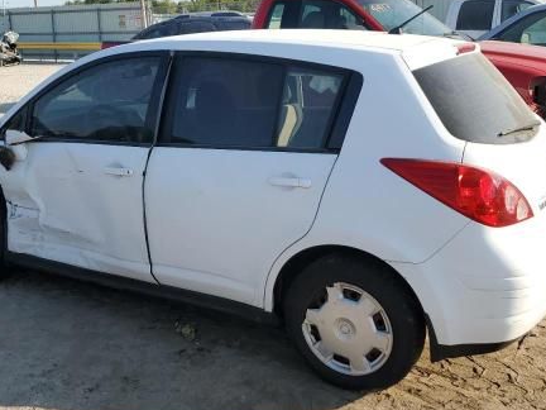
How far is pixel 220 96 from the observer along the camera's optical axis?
354cm

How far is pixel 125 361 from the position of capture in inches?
141

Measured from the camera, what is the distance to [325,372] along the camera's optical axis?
3295mm

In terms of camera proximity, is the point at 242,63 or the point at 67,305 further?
the point at 67,305

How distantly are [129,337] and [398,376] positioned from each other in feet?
5.17

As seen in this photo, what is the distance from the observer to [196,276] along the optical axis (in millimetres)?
3561

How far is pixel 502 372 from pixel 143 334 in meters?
1.96

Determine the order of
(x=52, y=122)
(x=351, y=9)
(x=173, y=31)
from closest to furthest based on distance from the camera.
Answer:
(x=52, y=122) < (x=351, y=9) < (x=173, y=31)

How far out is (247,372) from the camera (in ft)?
11.4

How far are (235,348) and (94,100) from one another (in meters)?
1.70

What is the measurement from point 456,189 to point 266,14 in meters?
5.72

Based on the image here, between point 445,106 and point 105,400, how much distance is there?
6.94 feet

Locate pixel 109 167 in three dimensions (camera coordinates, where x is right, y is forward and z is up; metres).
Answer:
(-0.93, 3.75, 0.21)

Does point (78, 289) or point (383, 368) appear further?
point (78, 289)

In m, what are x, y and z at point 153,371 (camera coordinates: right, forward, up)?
(-0.63, 3.48, -0.87)

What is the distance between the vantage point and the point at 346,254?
3.10 metres

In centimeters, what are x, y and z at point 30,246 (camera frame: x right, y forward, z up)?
(-157, 427, -27)

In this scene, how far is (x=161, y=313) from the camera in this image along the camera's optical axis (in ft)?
13.6

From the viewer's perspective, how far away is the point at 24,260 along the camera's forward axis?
4318 mm

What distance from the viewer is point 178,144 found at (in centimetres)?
358

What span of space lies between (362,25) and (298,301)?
502cm

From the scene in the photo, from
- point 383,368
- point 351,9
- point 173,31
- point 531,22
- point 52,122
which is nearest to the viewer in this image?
point 383,368

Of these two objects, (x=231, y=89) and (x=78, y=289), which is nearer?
(x=231, y=89)
